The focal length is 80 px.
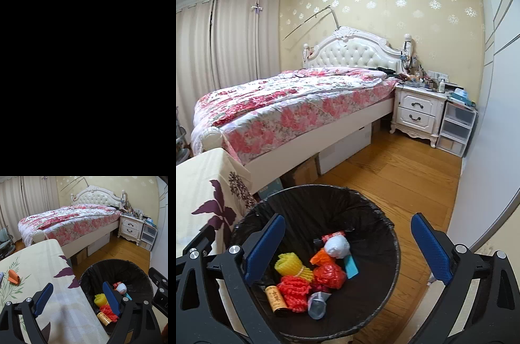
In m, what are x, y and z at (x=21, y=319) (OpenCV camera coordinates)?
(-0.120, 0.116, 0.084)

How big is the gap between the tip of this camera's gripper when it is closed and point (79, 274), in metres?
0.845

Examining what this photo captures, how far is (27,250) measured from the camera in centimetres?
26.8

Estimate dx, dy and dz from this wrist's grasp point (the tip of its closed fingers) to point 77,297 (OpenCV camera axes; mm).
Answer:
(1, 31, 10)

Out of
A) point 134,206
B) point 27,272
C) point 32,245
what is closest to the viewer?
point 27,272

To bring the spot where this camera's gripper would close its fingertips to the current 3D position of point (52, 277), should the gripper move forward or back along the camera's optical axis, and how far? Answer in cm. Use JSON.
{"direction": "forward", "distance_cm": 4.3}

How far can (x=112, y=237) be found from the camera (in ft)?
5.547

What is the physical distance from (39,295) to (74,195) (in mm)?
3095

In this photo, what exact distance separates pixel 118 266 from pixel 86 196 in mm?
2494

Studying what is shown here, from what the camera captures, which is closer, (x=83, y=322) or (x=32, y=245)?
(x=83, y=322)

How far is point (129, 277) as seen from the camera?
0.992 ft

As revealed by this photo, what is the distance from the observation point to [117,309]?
63 mm

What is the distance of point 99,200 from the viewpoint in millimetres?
1719

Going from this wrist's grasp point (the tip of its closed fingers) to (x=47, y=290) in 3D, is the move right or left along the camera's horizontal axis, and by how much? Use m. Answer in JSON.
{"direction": "left", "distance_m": 0.037}

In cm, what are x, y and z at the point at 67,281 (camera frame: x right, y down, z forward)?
(-3.4, 4.7, 16.4)

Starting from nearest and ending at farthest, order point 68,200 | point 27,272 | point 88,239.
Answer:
point 27,272, point 88,239, point 68,200

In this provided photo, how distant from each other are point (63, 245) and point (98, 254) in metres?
0.687

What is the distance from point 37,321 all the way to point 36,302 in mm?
77

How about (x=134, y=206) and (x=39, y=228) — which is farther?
(x=134, y=206)

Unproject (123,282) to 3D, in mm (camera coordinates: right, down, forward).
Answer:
(184, 100, 323)

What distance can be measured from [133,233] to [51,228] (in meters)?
1.549

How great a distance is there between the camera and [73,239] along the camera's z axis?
75.7 centimetres

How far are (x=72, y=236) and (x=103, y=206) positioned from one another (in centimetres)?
121.4

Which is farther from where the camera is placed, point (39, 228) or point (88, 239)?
point (88, 239)

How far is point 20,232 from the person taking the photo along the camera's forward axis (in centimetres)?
82.4

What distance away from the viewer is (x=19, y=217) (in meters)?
1.622

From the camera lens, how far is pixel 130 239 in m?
1.490
